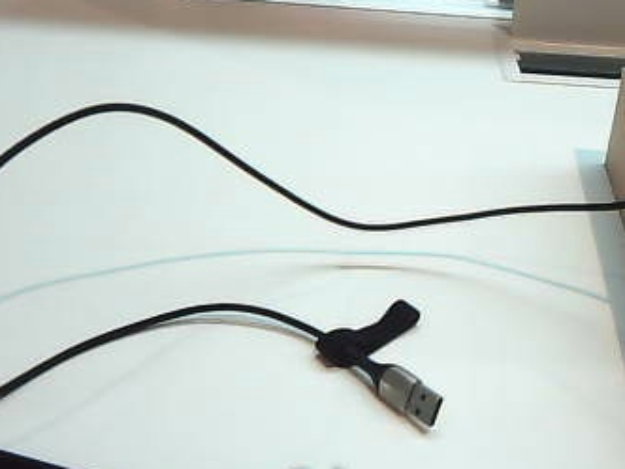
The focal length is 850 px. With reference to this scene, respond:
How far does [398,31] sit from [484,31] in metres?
0.079

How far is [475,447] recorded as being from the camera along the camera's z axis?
325 millimetres

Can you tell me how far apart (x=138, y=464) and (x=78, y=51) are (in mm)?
429

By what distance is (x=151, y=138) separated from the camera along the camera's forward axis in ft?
1.778

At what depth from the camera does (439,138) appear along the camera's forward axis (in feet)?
1.815

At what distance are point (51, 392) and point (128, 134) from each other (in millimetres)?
230

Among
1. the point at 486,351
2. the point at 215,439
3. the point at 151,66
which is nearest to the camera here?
the point at 215,439

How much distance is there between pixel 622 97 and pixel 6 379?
0.354 m

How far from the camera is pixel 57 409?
346 millimetres

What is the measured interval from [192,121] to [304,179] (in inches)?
4.15

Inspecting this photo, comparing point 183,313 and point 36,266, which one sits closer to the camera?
point 183,313

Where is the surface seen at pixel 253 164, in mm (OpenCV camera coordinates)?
(-35, -42, 515)

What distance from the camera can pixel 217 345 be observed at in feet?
1.232

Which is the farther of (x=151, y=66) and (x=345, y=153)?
(x=151, y=66)

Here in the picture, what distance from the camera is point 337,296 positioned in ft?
1.325

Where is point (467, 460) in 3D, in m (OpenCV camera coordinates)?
(0.058, 0.083, 0.320)

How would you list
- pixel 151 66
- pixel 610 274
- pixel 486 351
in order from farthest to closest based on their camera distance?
pixel 151 66 → pixel 610 274 → pixel 486 351

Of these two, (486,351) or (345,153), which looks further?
(345,153)

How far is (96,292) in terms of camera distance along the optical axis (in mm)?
407

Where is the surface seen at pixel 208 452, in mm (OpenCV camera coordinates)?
(-37, 79, 326)

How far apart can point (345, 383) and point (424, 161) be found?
0.207 m

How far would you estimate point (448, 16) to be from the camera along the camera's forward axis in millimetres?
772

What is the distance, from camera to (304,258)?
1.417ft
